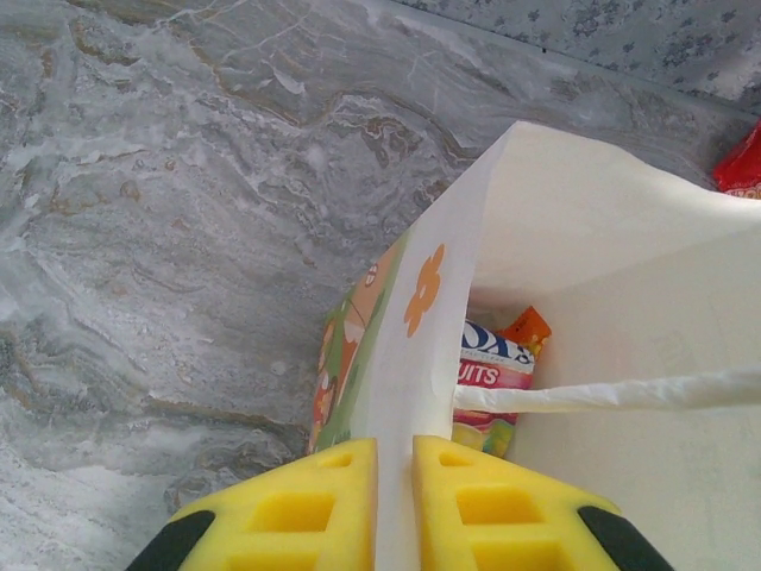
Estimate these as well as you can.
Can you confirm the jaws are lined up with the packet at (x=492, y=371) to within 5 cm?
No.
Tell me how far into the scene the packet at (x=492, y=371) sits, measured from the camera. Roughly is fine.
Approx. 28 cm.
